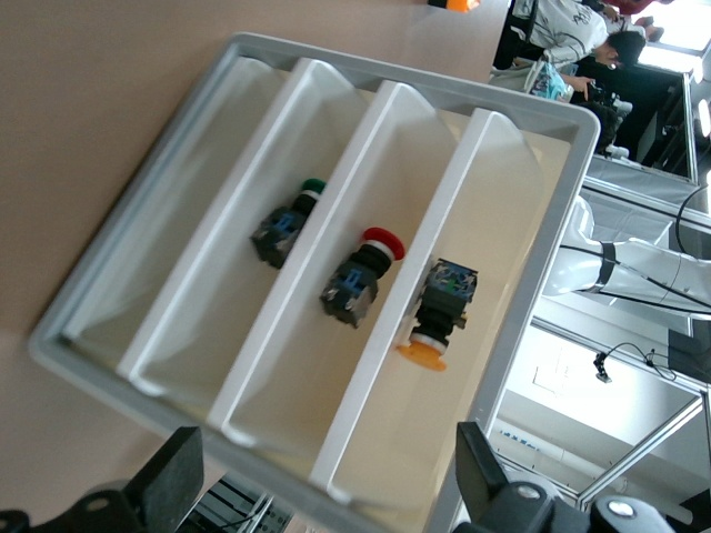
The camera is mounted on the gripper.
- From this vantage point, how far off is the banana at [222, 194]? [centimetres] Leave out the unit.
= Banana not found.
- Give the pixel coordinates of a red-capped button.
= [359, 278]
